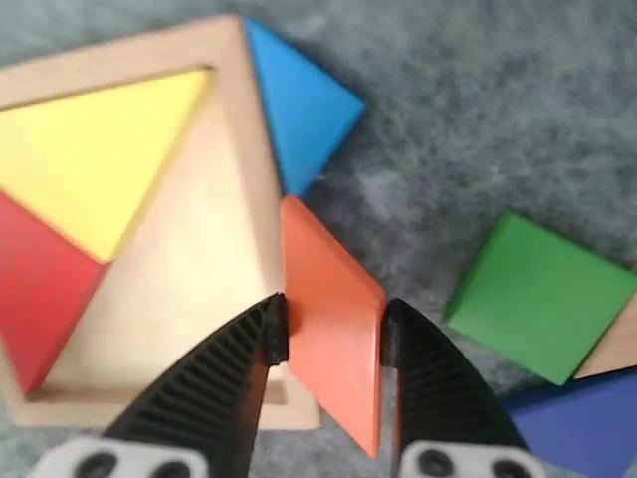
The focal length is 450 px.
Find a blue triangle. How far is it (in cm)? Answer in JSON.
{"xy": [299, 110], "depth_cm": 11.7}
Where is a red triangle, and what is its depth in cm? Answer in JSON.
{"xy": [41, 288], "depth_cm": 15.3}
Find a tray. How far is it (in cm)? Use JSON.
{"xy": [253, 149], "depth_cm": 12.2}
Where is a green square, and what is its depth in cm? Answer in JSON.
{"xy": [537, 298], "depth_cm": 12.0}
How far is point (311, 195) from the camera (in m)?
0.13
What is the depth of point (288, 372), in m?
0.14
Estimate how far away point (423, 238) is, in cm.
13.0
